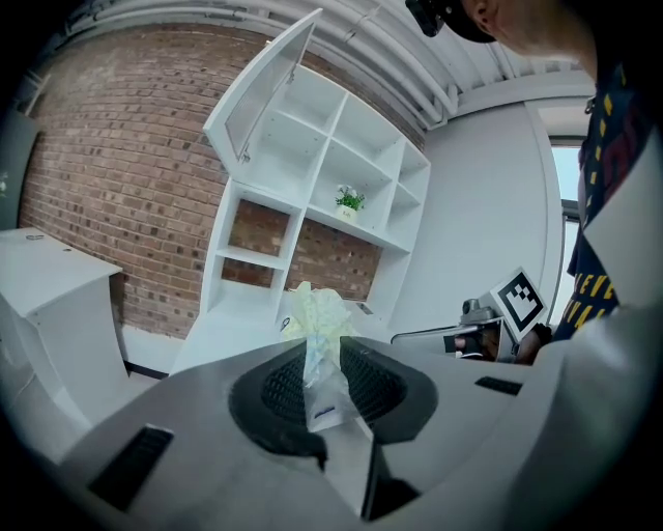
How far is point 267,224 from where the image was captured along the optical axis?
81.5 cm

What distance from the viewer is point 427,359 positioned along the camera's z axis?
0.067m

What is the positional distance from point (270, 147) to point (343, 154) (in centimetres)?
37.3

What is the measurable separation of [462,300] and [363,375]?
1.151 meters

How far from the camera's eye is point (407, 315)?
1.155m

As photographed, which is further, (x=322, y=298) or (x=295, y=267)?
(x=295, y=267)

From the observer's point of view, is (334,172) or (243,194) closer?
(243,194)

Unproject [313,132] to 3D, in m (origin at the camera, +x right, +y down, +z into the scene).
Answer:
(-0.075, -0.552, 0.544)

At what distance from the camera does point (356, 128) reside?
0.765 meters

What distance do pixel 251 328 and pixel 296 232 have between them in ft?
1.334

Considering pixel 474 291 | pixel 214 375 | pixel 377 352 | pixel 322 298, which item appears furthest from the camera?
pixel 474 291

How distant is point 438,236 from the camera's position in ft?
3.533

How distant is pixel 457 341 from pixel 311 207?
592 millimetres

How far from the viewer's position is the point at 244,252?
2.022ft

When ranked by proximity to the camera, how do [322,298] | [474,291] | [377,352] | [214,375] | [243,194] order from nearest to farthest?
[214,375]
[377,352]
[322,298]
[243,194]
[474,291]

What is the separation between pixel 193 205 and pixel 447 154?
1972mm

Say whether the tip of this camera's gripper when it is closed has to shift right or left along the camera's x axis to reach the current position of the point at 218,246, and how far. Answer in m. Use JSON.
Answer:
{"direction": "left", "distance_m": 0.403}

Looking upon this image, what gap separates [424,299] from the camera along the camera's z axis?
107.6 centimetres

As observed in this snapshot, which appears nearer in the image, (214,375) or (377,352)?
(214,375)

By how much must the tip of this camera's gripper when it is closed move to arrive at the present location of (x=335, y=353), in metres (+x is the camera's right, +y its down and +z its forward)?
(-0.005, 0.018, 0.004)

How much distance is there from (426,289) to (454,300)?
226 millimetres

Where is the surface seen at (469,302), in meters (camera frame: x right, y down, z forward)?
(0.212, 0.060, 0.189)

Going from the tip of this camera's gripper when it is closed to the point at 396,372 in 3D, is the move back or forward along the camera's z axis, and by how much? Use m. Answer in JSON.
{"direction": "back", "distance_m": 0.049}

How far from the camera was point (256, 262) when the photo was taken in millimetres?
537

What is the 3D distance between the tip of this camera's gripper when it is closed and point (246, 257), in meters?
0.521

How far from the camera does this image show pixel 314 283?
1023 mm

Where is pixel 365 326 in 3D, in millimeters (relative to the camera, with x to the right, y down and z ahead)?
(192, 357, 833)
